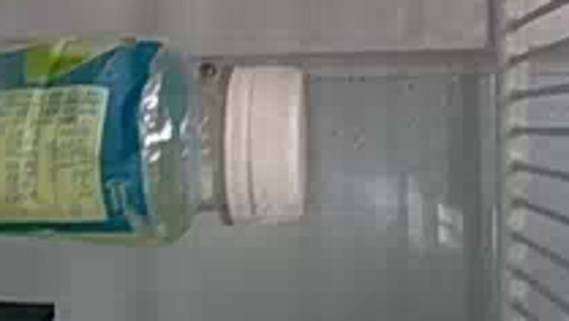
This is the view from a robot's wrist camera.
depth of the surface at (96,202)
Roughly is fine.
13 centimetres
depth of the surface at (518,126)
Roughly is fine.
28 centimetres
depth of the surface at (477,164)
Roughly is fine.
31 centimetres
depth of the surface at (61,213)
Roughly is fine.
13 centimetres
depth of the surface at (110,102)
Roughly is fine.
13 centimetres
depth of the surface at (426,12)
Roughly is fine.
30 centimetres
